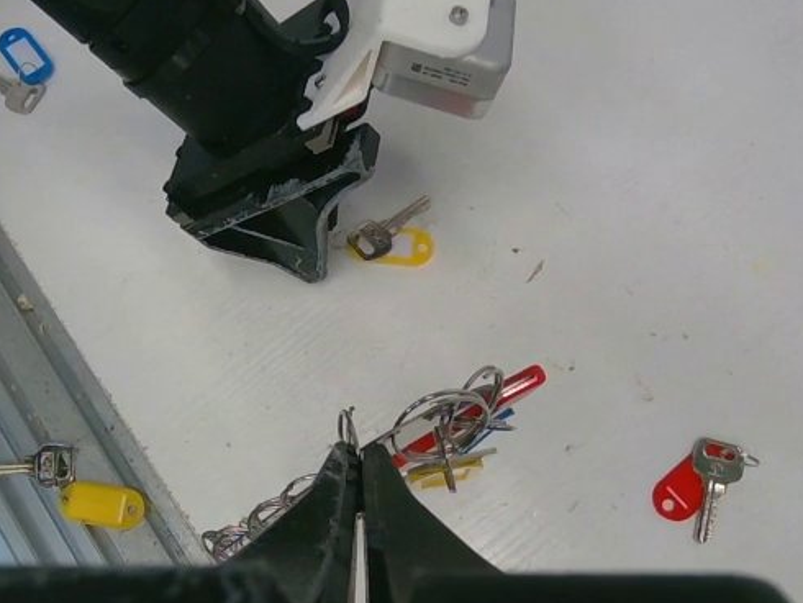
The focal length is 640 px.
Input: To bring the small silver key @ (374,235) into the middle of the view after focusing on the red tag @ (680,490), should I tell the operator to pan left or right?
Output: left
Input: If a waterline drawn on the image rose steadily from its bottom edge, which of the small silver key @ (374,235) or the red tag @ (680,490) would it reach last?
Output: the small silver key
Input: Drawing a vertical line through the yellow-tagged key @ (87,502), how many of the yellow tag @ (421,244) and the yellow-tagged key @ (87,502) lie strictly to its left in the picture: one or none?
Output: none
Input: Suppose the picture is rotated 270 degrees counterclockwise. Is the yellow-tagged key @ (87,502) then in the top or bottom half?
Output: top
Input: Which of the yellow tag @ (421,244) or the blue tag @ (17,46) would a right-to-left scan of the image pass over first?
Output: the yellow tag
